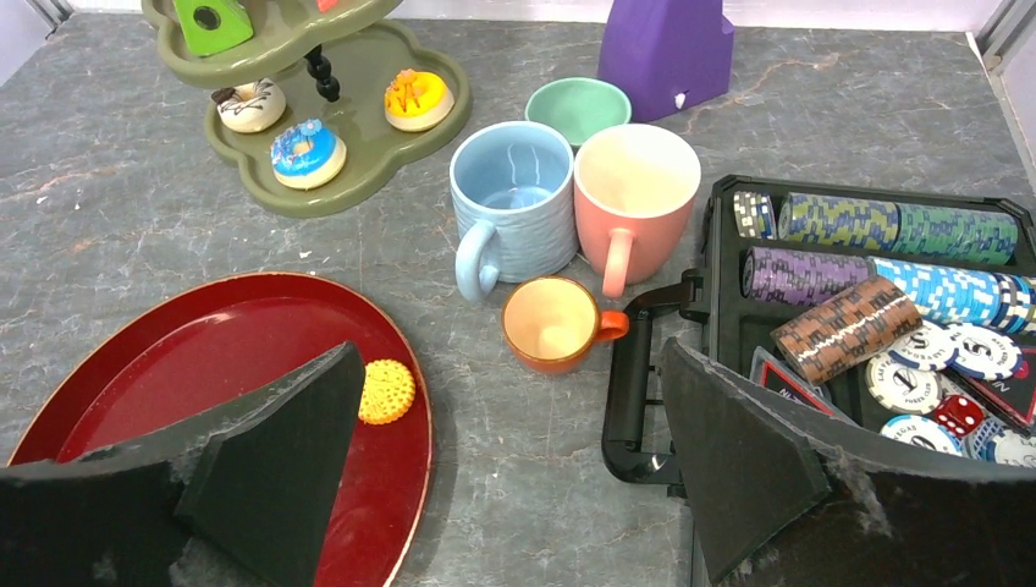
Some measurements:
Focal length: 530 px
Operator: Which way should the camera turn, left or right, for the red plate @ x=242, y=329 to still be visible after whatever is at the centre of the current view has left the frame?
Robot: Left
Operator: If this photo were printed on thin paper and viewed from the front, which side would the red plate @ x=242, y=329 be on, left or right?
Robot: Left
